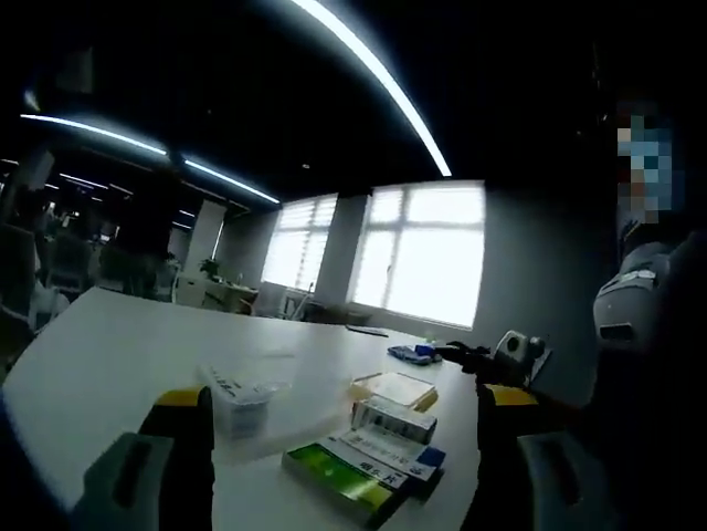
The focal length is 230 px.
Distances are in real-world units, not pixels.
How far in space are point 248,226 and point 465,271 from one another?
202.65 inches

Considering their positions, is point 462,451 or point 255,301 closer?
point 462,451

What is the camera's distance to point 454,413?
438 millimetres

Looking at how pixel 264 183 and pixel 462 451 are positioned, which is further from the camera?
pixel 264 183

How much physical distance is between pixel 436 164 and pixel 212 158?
3696 mm

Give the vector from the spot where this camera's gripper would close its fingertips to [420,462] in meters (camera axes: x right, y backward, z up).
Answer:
(0.088, -0.087, -0.168)

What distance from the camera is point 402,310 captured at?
9.091 ft

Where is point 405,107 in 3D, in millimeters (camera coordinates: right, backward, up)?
(456, -1477, 1404)

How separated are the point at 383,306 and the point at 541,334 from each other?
1.938m

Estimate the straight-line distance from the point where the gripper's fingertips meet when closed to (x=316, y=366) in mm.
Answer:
554

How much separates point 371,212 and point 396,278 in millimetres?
1114

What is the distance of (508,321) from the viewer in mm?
1935

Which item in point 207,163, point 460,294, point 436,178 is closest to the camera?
point 460,294

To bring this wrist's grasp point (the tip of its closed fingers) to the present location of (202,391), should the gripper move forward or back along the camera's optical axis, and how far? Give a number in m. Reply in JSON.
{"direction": "back", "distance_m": 0.039}

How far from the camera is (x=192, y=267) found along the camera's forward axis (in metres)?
4.886

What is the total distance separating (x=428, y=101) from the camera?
1637 millimetres

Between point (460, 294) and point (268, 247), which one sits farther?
point (268, 247)

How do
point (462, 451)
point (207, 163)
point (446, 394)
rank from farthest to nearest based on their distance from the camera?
point (207, 163), point (446, 394), point (462, 451)

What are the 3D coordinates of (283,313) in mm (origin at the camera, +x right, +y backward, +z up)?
(-941, -3221, -455)

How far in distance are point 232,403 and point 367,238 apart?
3235 mm

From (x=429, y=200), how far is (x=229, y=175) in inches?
138.84

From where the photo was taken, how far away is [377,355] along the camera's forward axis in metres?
0.942

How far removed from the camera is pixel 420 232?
282.0 centimetres

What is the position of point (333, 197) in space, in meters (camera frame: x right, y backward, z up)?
(-0.293, -3.951, 1.479)

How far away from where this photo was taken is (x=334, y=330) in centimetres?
142.7

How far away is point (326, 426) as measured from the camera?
32.3 centimetres

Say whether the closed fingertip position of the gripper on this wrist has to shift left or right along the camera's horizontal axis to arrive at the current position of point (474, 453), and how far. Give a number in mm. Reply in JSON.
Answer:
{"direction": "right", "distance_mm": 206}
